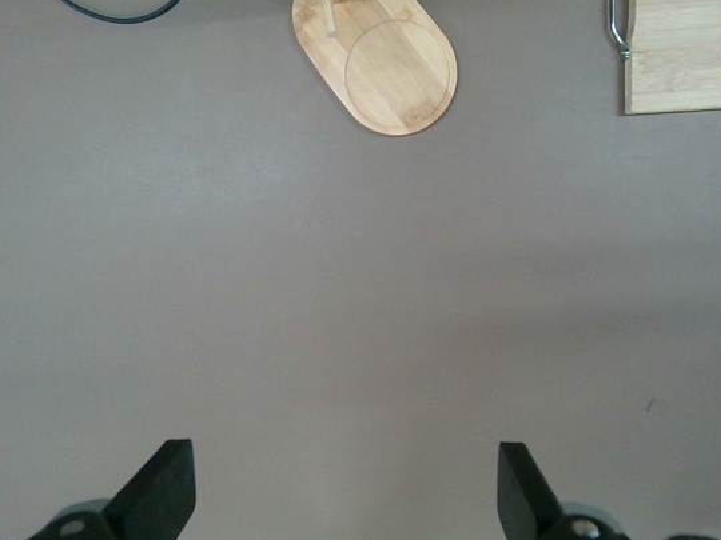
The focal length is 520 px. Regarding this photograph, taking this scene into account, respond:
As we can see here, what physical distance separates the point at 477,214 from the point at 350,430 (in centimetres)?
31.7

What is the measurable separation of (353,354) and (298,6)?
0.415 meters

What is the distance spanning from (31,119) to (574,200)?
66.0 cm

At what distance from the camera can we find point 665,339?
0.627 m

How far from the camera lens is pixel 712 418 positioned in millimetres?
637

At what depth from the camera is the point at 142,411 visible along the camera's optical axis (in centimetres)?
67.5

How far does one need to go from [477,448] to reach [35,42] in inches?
28.81

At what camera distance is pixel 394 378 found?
652 mm

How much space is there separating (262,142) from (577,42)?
385 mm

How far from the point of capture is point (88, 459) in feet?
2.258

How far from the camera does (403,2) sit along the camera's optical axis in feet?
1.915

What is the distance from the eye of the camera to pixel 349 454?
2.192 feet

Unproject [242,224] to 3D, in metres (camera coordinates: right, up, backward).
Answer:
(-0.143, 0.055, -0.636)

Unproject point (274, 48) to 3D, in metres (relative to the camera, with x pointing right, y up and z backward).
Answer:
(-0.100, 0.258, -0.608)

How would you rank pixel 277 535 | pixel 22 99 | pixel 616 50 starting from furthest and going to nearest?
pixel 277 535 > pixel 22 99 > pixel 616 50

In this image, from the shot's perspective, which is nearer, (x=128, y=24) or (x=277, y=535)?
(x=128, y=24)

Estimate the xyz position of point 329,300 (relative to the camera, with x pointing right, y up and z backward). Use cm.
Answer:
(-3.8, -3.8, -64.3)

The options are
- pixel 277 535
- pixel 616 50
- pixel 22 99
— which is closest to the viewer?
pixel 616 50

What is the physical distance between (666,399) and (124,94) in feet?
2.512

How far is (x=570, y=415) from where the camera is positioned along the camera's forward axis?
64.6 cm

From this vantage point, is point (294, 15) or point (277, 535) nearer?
point (294, 15)

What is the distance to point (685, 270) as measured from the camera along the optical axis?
0.614 m
